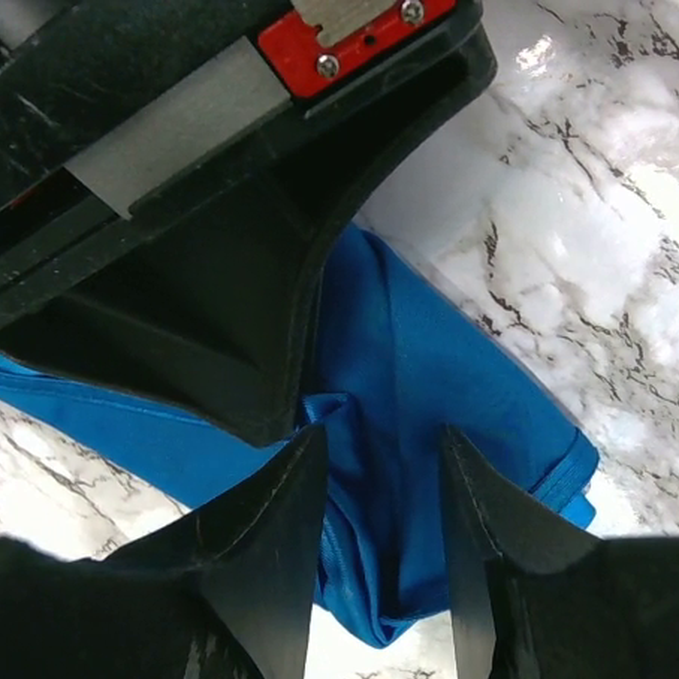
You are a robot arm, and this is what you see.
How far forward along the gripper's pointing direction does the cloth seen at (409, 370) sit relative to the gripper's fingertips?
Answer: Roughly 14 mm
